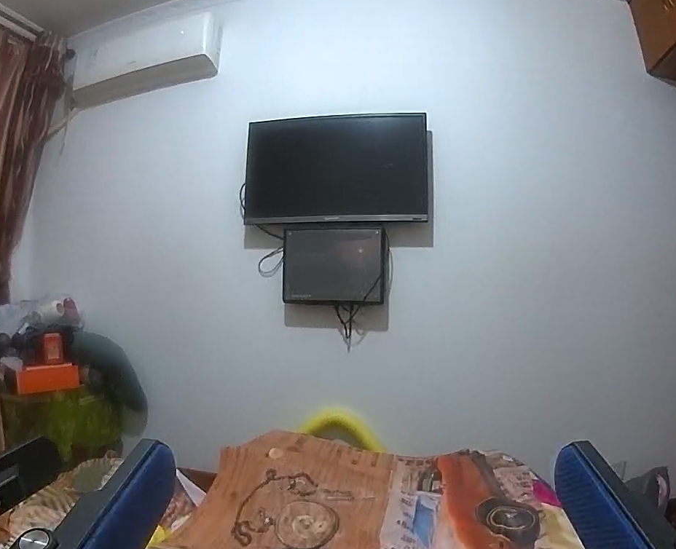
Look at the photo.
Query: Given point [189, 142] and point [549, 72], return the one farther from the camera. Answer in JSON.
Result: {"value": "point [189, 142]"}
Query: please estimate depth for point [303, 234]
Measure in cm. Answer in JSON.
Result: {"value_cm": 171}
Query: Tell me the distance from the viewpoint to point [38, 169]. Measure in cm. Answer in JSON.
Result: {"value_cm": 208}
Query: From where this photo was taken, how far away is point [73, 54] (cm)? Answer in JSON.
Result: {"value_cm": 207}
